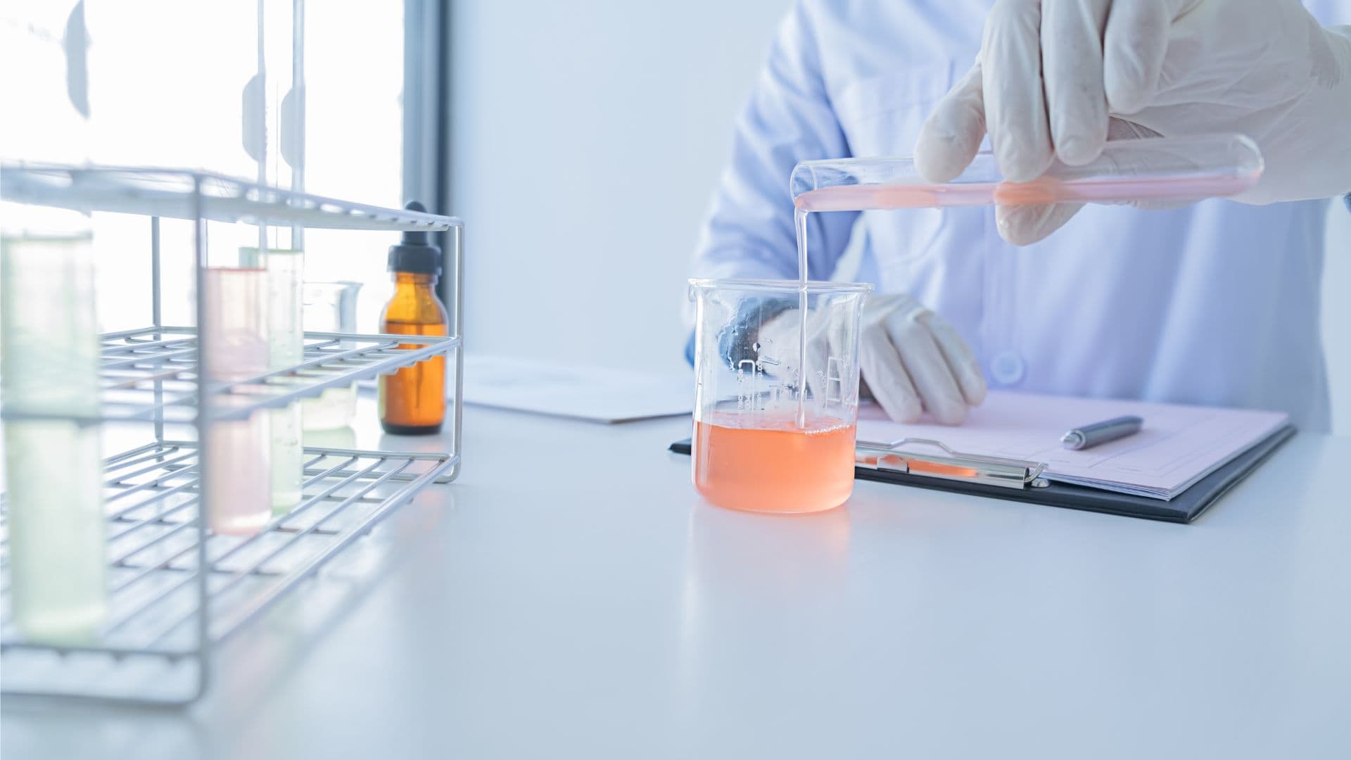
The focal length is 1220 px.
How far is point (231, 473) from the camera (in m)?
0.371
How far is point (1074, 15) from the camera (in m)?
0.493
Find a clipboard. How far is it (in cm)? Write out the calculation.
Location: (1032, 484)
Edges: (670, 447), (1292, 435)
Apparent span = sqrt((1292 - 670)^2 + (447 - 435)^2) = 622 px
True span: about 26.4 cm
Distance = focal length * true span / apparent span = 1220 * 26.4 / 622 = 51.8 cm
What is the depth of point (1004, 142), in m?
0.473
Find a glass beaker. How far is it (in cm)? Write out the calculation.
Location: (776, 394)
Edges: (773, 510), (776, 280)
Apparent span = sqrt((776 - 773)^2 + (510 - 280)^2) = 230 px
True span: about 8.9 cm
Distance = focal length * true span / apparent span = 1220 * 8.9 / 230 = 47.2 cm
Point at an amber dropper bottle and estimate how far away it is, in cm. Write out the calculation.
Location: (415, 317)
Edges: (412, 433), (415, 200)
Apparent span = sqrt((415 - 412)^2 + (433 - 200)^2) = 233 px
True span: about 11.6 cm
Distance = focal length * true span / apparent span = 1220 * 11.6 / 233 = 60.7 cm
